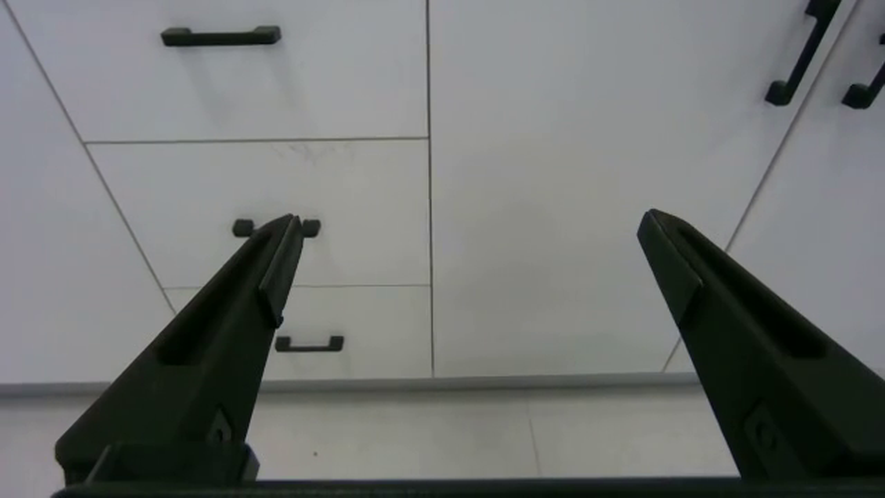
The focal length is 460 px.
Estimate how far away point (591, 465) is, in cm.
75.7
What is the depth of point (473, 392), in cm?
84.4
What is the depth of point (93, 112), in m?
0.474
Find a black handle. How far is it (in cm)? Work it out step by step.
Location: (266, 35)
Opposite edges: (162, 37), (280, 35)
Size in pixels = sqrt((280 - 162)^2 + (37 - 35)^2) = 118 px
Real size: about 10.5 cm
Distance = focal length * real size / size in pixels = 460 * 10.5 / 118 = 40.9 cm
